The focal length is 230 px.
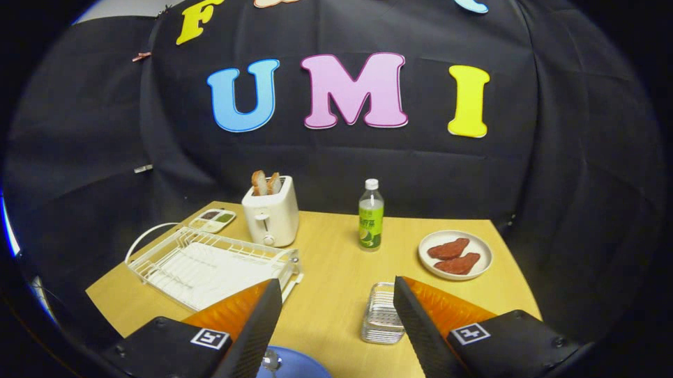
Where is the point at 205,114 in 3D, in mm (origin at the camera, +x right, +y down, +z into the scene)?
(-537, -351, 778)

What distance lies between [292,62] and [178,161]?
28.48 inches

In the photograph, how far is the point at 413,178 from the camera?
77.9 cm

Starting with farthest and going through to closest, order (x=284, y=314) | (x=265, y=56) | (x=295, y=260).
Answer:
(x=265, y=56) → (x=295, y=260) → (x=284, y=314)

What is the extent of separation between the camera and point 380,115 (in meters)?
0.699

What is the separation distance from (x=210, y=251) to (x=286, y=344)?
15.60 inches

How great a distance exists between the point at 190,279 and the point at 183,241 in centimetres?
21.7

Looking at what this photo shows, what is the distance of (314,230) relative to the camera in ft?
2.246

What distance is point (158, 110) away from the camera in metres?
0.784

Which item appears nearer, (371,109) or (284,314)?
(284,314)

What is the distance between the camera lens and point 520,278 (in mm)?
374

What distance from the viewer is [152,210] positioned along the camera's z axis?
0.899 m

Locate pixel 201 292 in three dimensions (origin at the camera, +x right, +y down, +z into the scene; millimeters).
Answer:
(-316, 275, 413)

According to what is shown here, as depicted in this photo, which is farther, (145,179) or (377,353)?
(145,179)

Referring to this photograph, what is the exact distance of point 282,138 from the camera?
780mm

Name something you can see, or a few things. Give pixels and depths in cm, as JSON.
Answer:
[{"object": "table", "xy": [333, 265], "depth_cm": 52.6}]

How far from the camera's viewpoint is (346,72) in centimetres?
65.3

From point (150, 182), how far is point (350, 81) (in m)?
1.075
